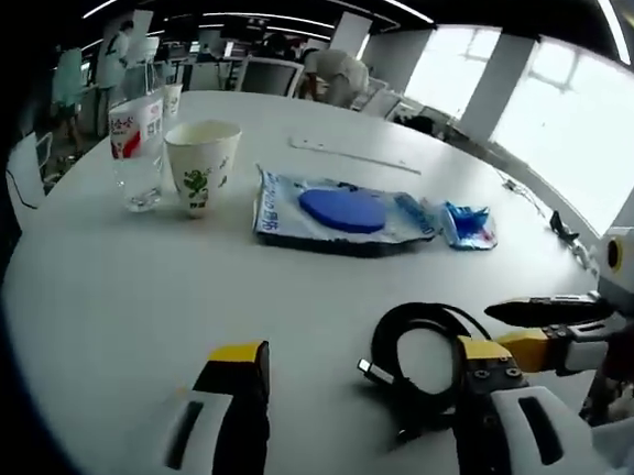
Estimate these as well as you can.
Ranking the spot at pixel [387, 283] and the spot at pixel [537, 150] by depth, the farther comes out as the spot at pixel [537, 150].
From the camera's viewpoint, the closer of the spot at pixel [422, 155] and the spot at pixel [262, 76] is the spot at pixel [422, 155].
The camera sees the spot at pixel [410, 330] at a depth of 6.7 in.
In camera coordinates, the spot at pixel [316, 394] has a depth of 4.8 in.
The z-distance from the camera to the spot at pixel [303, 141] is 17.1 in.
